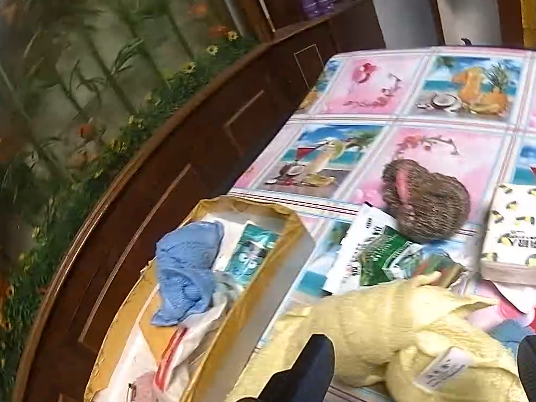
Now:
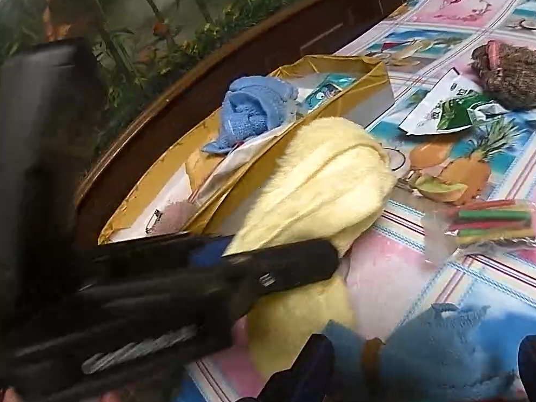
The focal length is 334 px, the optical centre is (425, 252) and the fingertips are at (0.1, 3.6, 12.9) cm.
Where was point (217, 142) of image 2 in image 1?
[163, 314]
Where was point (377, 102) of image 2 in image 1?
[297, 258]
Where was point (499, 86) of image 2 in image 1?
[412, 228]
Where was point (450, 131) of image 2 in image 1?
[371, 287]
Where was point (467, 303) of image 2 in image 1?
out of view
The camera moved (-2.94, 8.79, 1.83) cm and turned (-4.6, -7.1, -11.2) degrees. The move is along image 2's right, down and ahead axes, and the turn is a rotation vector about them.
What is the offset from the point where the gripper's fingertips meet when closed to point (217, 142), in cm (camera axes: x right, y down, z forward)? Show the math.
Same point in image 1: (163, 314)
Lens distortion: too large to triangulate
Estimated depth ≈ 23.8 cm
Right of the camera ≈ -18.2 cm
Down from the camera ≈ -9.6 cm
Offset = (right, down, depth) − fingertips = (-18.2, -9.6, 23.8) − (0.1, 3.6, 12.9) = (-18.3, -13.2, 10.9) cm
Would the fingertips close on that exact spot? no
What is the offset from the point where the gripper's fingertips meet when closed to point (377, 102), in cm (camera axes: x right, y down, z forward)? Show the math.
Same point in image 1: (297, 258)
Lens distortion: too large to triangulate
Estimated depth ≈ 25.8 cm
Right of the camera ≈ -4.1 cm
Down from the camera ≈ -12.6 cm
Offset = (right, down, depth) − fingertips = (-4.1, -12.6, 25.8) − (0.1, 3.6, 12.9) = (-4.2, -16.2, 12.9) cm
Would the fingertips close on that exact spot? no
